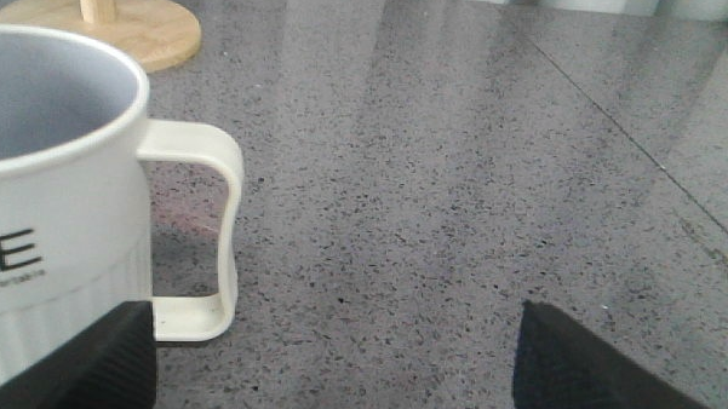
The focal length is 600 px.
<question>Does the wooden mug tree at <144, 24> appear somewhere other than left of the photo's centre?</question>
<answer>no</answer>
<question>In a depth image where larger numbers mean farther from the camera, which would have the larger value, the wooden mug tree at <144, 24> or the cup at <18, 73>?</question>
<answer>the wooden mug tree</answer>
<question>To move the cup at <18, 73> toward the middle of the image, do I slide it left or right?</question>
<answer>right</answer>
